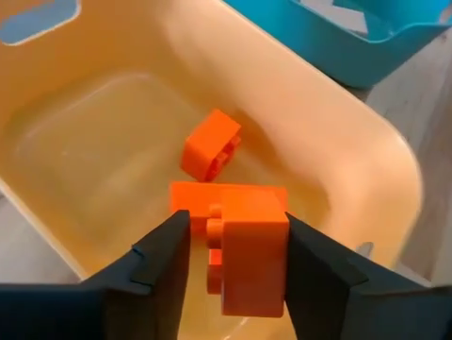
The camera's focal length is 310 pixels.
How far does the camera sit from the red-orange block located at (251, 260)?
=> About 8.6 centimeters.
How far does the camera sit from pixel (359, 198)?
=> About 16.4 centimeters.
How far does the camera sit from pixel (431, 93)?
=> About 30.1 centimeters.
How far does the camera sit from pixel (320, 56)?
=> About 26.2 centimeters.
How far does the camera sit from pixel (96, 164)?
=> About 18.6 centimeters.
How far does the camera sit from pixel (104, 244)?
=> About 16.6 centimeters.
